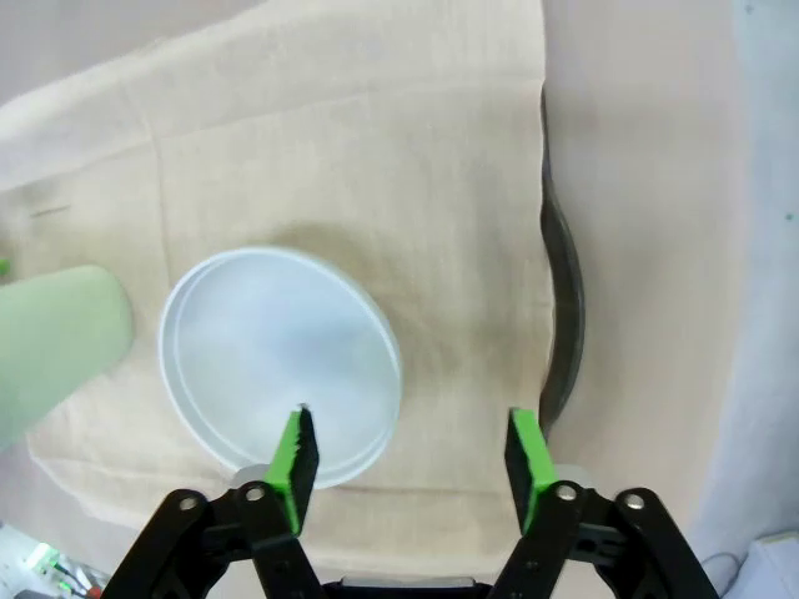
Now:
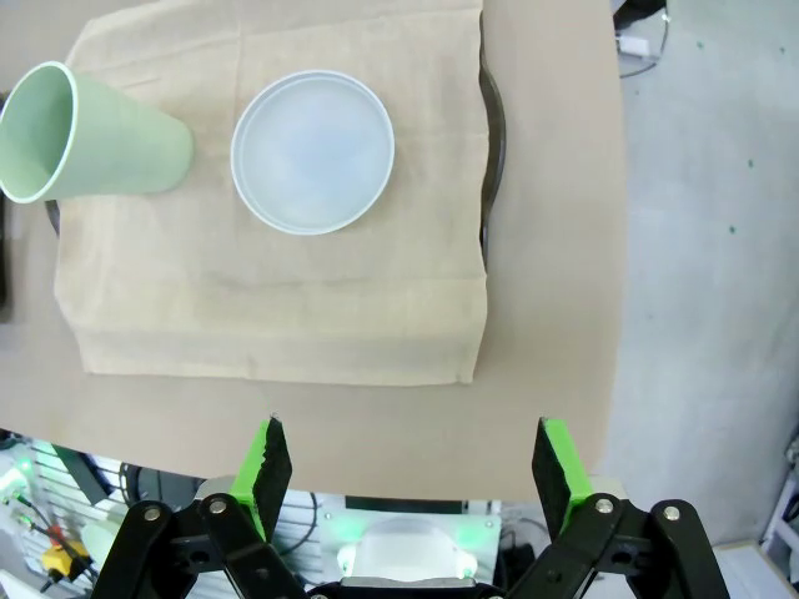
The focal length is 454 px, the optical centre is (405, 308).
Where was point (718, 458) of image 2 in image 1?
[765, 451]
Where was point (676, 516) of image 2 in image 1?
on the gripper
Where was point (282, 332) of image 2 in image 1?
hidden
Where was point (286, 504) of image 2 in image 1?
hidden
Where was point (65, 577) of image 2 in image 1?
out of view
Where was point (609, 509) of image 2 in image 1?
on the gripper
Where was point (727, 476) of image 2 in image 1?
[772, 467]
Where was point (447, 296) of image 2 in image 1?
[488, 513]
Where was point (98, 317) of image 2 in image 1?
[81, 488]
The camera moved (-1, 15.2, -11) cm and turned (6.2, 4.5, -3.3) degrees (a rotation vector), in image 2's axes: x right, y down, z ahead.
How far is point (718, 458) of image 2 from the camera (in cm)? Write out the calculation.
Same point in image 1: (765, 451)
Lens distortion: too large to triangulate
Estimated depth ≈ 131.3 cm
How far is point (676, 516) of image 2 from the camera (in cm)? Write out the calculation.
Same point in image 1: it moves with the camera, so can't triangulate
Estimated depth ≈ 8.8 cm
